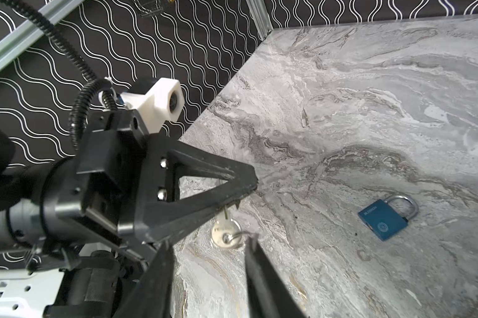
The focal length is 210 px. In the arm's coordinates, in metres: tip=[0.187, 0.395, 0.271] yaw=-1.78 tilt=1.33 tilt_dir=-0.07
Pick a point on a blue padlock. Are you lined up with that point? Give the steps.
Blue padlock: at (383, 220)
Where the gripper would land if lowered vertically: below the picture
Offset right in the picture ≈ 0.118 m
Offset up in the picture ≈ 0.086 m
Picture right, in the arm's axes = (cos(yaw), sin(yaw)) = (cos(-1.78), sin(-1.78)) = (-0.208, -0.978)
Picture up, in the arm's axes = (-sin(yaw), cos(yaw)) = (0.978, -0.208)
Move = offset right · picture right + offset up · picture up = 0.118 · (-0.208, -0.978) + 0.086 · (0.978, -0.208) = (0.060, -0.133) m
Goal = tip + move = (0.187, 0.395) + (0.060, -0.133) = (0.247, 0.262) m
Distance to move = √(0.060² + (-0.133)²) = 0.146 m
Lined up (within 0.02 m)? 0.146 ≥ 0.02, so no
